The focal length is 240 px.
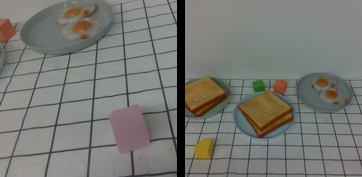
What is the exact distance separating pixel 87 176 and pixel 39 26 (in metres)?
0.381

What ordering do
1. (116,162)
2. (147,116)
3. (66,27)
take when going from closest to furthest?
(116,162) < (147,116) < (66,27)

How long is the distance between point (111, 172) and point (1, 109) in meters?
0.209

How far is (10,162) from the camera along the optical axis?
0.303 meters

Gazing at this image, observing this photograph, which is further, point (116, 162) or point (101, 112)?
point (101, 112)

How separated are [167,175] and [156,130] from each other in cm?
5.6

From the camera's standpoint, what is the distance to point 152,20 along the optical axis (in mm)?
459

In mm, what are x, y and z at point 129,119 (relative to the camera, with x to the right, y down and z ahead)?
(43, 33, 251)

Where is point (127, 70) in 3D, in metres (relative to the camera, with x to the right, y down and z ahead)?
(0.059, -0.028, 0.370)

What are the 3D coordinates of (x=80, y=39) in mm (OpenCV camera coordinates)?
(-15, -94, 470)

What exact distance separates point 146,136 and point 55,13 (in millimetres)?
405

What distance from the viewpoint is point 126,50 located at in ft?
1.337

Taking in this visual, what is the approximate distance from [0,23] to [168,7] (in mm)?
342

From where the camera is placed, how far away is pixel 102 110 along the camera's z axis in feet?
1.058

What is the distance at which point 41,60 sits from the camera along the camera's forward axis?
45.5cm

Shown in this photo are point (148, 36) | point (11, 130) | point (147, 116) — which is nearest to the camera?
point (147, 116)

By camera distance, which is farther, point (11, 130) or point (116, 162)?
point (11, 130)

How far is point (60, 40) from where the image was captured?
1.595 feet

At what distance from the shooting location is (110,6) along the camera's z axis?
50.6 centimetres

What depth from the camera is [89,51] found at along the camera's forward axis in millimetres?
437

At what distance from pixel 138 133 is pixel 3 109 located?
225 mm

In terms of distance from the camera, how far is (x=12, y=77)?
437mm

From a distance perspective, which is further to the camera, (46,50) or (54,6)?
(54,6)
